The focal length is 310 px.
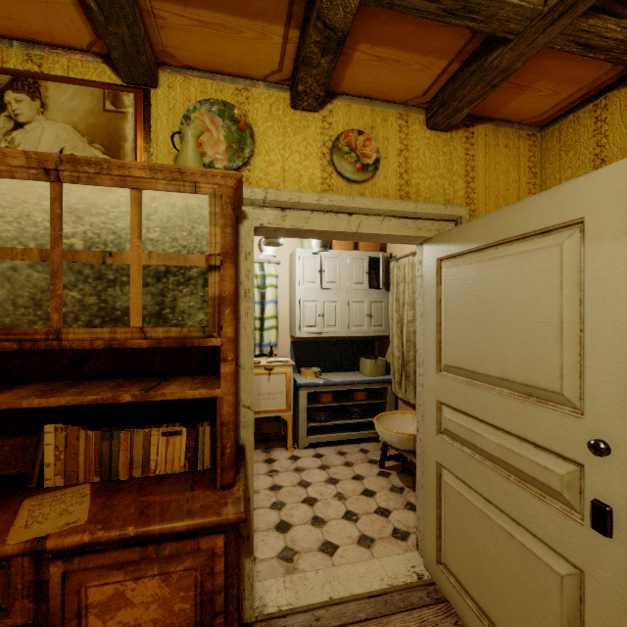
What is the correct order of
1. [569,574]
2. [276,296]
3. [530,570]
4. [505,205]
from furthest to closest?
[276,296], [505,205], [530,570], [569,574]

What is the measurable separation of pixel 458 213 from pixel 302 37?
124cm

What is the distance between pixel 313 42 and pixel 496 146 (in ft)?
4.63

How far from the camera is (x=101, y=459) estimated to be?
1297 mm

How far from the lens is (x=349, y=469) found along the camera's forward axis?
3.31 metres

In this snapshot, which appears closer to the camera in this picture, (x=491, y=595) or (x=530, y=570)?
(x=530, y=570)

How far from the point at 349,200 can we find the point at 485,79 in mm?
854

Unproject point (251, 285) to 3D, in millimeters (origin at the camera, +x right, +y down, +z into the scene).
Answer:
(-333, -149, 1676)

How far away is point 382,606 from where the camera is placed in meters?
1.76

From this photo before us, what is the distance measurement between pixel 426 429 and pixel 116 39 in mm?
2521

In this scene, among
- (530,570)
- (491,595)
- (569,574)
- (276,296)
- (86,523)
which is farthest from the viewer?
(276,296)

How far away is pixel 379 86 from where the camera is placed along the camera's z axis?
176 centimetres

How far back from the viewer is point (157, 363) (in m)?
1.53

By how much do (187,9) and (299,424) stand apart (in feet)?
11.9

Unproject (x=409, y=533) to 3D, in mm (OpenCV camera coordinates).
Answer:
(717, 1651, 2354)

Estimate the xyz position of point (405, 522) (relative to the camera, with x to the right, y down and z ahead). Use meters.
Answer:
(0.72, 1.65, 2.48)

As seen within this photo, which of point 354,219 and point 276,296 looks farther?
point 276,296

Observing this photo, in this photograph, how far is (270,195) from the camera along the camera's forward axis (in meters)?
1.66

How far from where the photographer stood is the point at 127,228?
3.81 ft

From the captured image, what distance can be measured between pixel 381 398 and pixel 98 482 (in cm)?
344

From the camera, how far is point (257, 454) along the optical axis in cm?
368

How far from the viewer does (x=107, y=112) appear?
1.54 m
